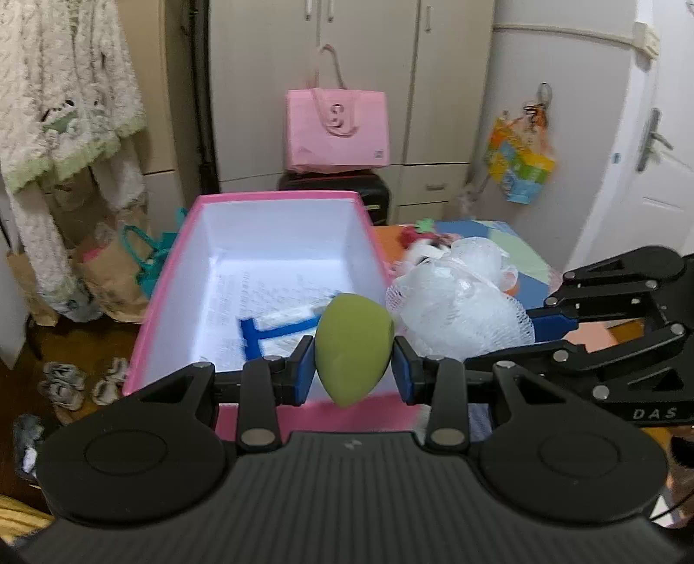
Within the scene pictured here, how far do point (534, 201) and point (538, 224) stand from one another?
0.079m

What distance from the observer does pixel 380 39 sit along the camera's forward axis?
0.875m

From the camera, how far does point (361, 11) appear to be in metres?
0.795

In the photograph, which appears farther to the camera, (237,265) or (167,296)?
(237,265)

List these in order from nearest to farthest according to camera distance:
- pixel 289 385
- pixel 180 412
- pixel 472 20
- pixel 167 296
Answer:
1. pixel 180 412
2. pixel 289 385
3. pixel 167 296
4. pixel 472 20

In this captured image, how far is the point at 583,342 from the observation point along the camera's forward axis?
358 mm

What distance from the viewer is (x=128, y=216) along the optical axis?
908 mm

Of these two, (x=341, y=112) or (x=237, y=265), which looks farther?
(x=341, y=112)

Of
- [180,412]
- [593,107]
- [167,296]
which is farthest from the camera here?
[593,107]

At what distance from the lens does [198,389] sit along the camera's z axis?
3.08 inches

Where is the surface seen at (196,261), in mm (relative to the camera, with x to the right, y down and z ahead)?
(-179, -8, 347)

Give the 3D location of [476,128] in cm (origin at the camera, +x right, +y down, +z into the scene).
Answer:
(53.0, -58.9, 120.5)

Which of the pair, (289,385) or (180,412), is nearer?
(180,412)

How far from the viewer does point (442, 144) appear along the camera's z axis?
1.206m

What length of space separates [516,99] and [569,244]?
567 millimetres

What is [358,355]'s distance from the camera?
0.424 ft

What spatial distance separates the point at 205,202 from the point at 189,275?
0.350ft

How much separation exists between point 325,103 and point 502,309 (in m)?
0.935

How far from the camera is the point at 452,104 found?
1104 millimetres

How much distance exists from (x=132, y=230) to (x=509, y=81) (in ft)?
4.766

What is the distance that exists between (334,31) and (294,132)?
366mm

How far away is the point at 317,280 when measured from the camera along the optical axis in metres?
0.427

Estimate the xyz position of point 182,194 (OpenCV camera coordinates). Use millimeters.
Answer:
(-640, -282, 1095)
